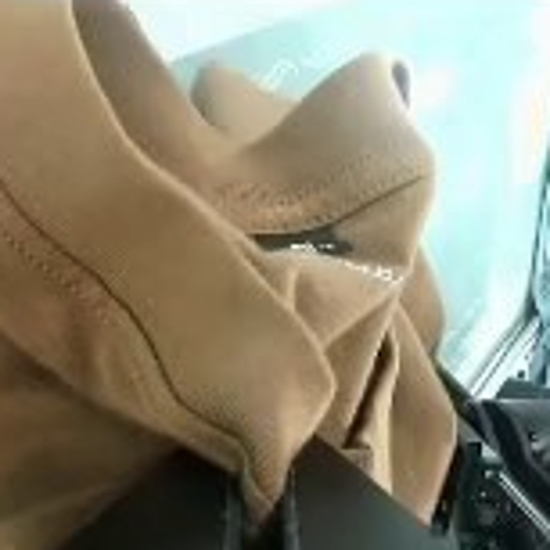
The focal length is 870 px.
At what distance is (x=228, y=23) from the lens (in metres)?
0.291

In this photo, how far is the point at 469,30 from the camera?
18.83 inches

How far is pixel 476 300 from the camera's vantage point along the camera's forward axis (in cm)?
61.2

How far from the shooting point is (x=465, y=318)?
0.599 m

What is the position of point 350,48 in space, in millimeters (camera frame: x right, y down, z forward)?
(32, -95, 367)

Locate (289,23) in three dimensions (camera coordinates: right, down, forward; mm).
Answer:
(5, -93, 323)

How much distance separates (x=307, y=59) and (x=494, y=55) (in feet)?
0.737

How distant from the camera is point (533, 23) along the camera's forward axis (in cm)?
57.7

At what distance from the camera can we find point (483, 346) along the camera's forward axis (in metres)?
0.660

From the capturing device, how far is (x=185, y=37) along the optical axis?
273 mm

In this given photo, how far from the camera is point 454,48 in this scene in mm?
464

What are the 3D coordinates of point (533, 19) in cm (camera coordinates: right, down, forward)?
(17.0, -16.8, 57.5)

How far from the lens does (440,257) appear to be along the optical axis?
526mm
